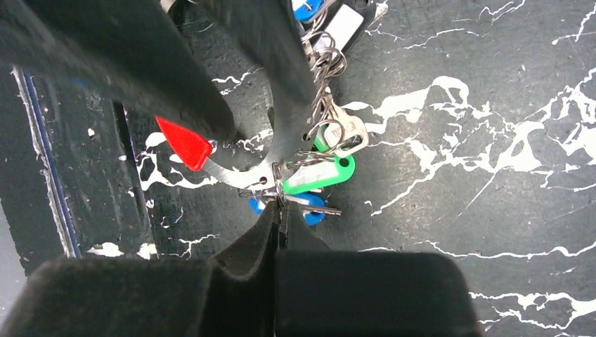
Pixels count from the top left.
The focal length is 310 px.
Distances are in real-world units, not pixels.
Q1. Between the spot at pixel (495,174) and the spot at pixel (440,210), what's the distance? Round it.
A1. 4 cm

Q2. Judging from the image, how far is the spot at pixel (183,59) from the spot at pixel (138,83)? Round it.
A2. 2 cm

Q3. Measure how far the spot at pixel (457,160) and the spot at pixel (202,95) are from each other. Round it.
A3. 15 cm

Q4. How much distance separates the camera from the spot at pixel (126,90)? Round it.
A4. 8 cm

